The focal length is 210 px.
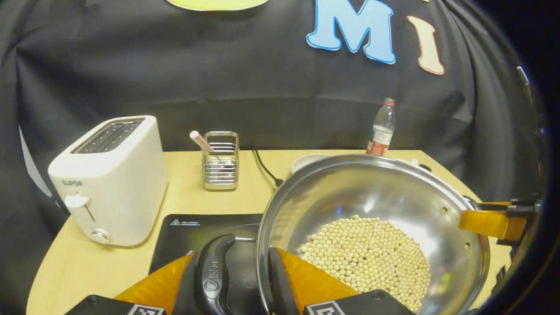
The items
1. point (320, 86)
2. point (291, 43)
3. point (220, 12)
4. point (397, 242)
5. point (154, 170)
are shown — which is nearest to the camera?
point (397, 242)

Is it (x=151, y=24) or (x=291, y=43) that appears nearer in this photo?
(x=151, y=24)

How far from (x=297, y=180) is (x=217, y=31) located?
0.456m

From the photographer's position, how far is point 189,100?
483 millimetres

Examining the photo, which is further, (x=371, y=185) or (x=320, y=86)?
(x=320, y=86)

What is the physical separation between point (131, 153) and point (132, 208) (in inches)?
3.35

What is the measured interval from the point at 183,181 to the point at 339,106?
0.514 m

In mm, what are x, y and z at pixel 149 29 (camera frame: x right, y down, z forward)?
(-288, -366, 343)

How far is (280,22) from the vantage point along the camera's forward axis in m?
0.446

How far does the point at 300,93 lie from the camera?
56.8cm

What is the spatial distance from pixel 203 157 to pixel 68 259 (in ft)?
1.148

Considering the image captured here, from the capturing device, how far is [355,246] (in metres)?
0.218

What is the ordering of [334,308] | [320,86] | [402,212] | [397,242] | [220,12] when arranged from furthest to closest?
1. [320,86]
2. [220,12]
3. [402,212]
4. [397,242]
5. [334,308]

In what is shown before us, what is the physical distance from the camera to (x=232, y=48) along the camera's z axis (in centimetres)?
44.8

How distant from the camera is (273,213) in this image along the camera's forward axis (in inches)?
6.60

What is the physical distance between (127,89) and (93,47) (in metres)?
0.181

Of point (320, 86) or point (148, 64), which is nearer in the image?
point (148, 64)

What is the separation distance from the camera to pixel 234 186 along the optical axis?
0.436 metres

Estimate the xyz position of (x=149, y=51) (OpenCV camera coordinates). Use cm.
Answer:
(-29.7, -30.3, 37.4)

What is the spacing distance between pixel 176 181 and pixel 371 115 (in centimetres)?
65.4

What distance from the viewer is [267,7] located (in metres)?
0.414

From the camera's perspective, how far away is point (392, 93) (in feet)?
2.135

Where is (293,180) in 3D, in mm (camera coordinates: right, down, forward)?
(14, 25, 209)
